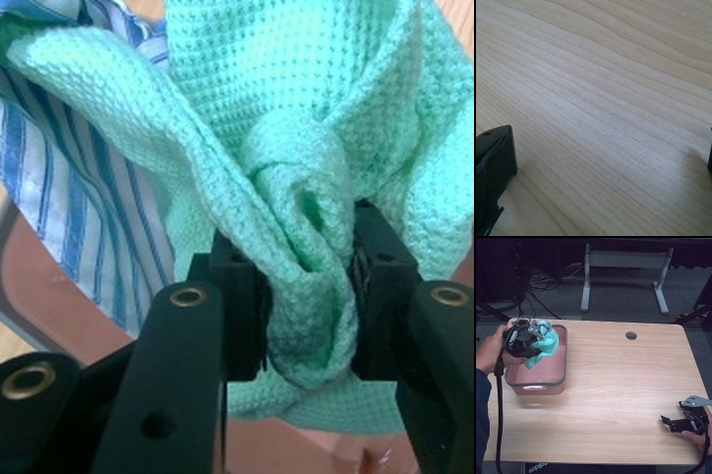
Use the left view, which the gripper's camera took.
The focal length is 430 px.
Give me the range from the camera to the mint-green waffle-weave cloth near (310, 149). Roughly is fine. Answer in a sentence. It's about 88 millimetres away.
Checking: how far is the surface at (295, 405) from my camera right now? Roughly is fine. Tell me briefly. About 108 millimetres.
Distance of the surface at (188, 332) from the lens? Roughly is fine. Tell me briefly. Around 68 millimetres.
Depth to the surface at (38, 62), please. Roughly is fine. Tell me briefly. 92 millimetres or so.
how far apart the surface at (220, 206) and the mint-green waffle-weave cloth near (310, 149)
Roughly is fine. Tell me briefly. Approximately 22 millimetres.
